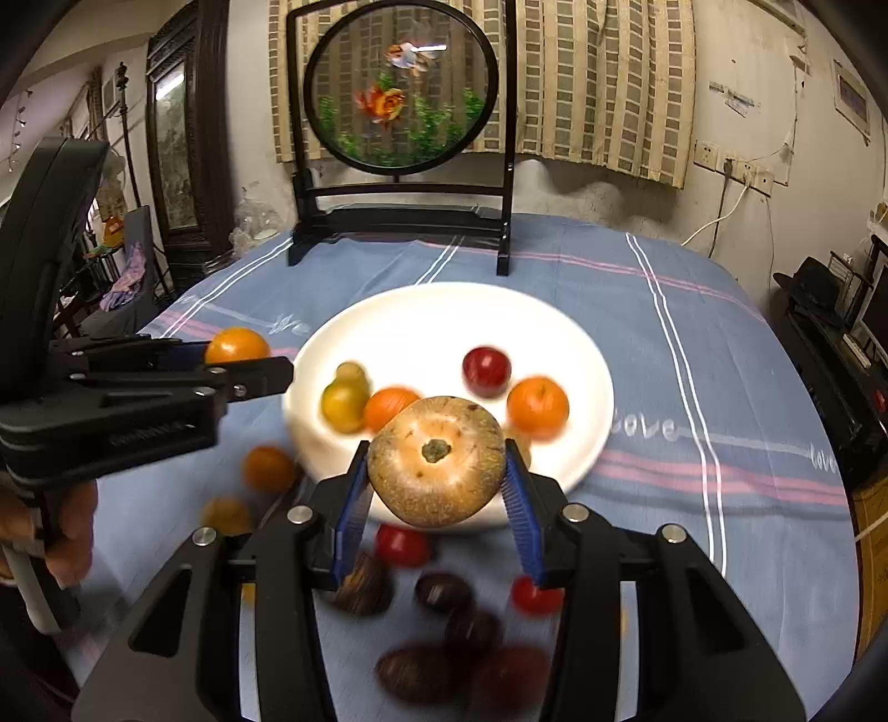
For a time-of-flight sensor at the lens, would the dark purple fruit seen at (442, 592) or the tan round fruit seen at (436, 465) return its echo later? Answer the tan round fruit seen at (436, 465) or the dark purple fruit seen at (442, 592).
the dark purple fruit

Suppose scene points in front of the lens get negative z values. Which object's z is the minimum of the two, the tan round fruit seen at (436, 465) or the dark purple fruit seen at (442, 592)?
the dark purple fruit

